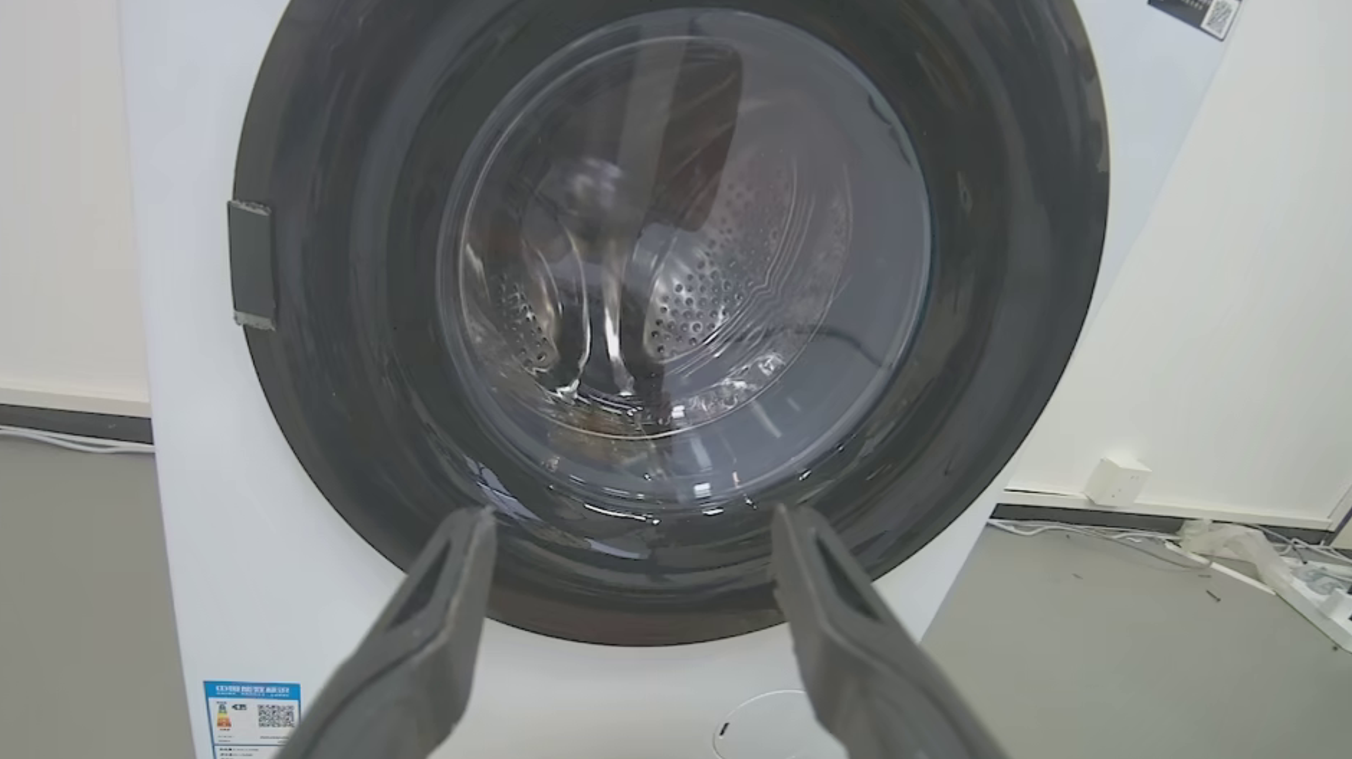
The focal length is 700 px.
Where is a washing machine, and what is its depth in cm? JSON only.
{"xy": [642, 210], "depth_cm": 42.5}
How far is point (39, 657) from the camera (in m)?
0.616
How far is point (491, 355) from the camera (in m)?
0.434
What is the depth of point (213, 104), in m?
0.341
